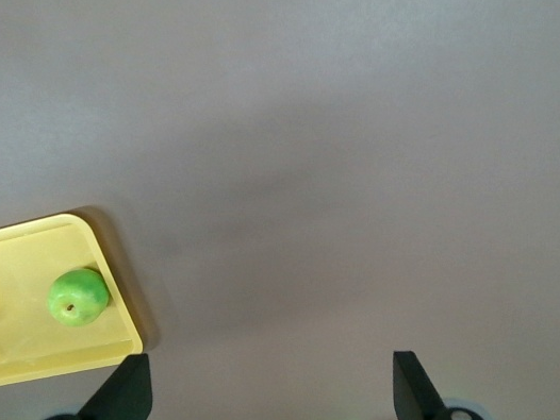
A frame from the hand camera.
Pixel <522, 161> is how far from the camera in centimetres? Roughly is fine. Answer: 53
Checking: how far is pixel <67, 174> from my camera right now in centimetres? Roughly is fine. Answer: 61
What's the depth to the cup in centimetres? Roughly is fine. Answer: No cup in view.
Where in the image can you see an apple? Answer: <79, 296>
